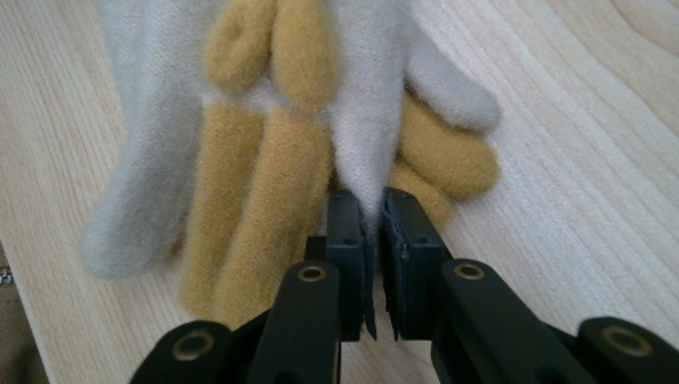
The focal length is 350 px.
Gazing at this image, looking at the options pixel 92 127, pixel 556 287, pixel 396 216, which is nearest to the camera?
pixel 396 216

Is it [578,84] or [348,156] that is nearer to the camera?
[348,156]

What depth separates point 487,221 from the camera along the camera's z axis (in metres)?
0.108

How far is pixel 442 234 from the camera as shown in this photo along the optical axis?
0.355 feet

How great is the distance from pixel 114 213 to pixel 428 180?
0.291ft

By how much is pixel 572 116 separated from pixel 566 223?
35mm

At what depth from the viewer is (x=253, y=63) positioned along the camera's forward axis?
0.092 m

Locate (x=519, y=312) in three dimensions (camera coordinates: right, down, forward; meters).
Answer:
(0.029, 0.020, 0.056)

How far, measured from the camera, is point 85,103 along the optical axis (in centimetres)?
13.3

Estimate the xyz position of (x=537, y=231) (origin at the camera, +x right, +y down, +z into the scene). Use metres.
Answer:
(0.060, 0.012, 0.106)

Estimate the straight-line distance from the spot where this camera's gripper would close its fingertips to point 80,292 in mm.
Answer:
102

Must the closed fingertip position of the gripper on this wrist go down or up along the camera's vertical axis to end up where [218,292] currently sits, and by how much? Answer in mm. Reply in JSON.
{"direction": "down", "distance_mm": 22}

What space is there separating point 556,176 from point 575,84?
0.032 m

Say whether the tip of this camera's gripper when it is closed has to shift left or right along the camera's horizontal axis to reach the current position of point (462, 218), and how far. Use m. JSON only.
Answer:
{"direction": "right", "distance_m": 0.030}

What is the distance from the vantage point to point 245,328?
63 millimetres

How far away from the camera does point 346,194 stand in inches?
3.55

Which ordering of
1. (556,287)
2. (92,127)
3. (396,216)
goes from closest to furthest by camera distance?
1. (396,216)
2. (556,287)
3. (92,127)

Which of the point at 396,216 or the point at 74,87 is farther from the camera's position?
the point at 74,87

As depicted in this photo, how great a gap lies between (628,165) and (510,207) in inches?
1.49

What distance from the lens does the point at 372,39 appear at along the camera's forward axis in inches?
3.90

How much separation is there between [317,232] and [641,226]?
96 mm

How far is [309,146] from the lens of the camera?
100mm

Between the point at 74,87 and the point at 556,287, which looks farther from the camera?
the point at 74,87

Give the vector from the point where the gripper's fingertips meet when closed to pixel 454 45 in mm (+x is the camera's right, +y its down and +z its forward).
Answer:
(31, -57, 6)

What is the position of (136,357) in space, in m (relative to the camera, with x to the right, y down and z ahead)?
(-0.066, 0.054, 0.112)

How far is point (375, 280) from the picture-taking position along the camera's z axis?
8.9 centimetres

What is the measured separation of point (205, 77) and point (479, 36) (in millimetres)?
90
